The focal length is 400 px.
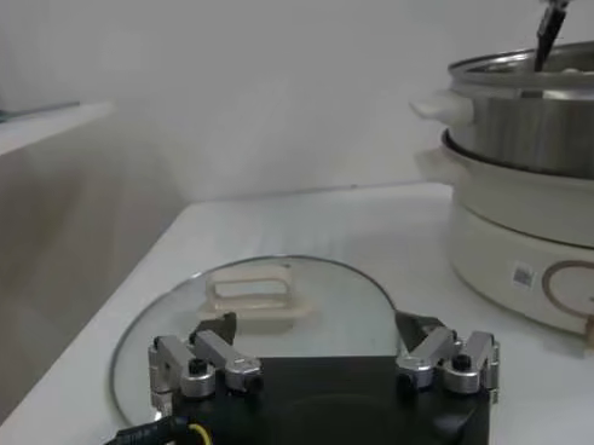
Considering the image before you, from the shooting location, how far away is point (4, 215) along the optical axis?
822 millimetres

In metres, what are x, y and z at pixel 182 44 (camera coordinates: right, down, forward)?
(-0.193, -0.298, 0.669)

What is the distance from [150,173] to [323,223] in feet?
1.202

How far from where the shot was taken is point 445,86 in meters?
0.664

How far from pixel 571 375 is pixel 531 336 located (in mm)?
47

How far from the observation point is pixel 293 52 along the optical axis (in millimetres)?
661

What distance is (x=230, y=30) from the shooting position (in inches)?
25.81

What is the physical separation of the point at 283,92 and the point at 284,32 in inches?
3.70

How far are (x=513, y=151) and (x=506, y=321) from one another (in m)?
0.159

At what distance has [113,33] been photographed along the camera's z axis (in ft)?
2.200

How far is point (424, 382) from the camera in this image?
0.502 feet

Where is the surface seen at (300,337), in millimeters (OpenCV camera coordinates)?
(3, 111, 382)

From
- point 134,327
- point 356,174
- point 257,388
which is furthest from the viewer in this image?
point 356,174

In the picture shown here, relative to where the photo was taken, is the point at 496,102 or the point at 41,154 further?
the point at 41,154

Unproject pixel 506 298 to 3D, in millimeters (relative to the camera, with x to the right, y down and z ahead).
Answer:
(193, 70, 367)

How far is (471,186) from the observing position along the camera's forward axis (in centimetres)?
37.1

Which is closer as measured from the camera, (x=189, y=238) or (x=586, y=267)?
(x=586, y=267)

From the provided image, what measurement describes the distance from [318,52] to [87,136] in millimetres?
453

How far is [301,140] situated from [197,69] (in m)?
0.216

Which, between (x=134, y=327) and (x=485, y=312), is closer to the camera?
(x=485, y=312)

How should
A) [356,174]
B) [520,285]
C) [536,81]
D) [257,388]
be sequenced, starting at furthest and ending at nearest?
[356,174]
[520,285]
[536,81]
[257,388]

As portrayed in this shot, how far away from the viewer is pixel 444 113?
358 millimetres

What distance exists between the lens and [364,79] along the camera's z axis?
0.670m
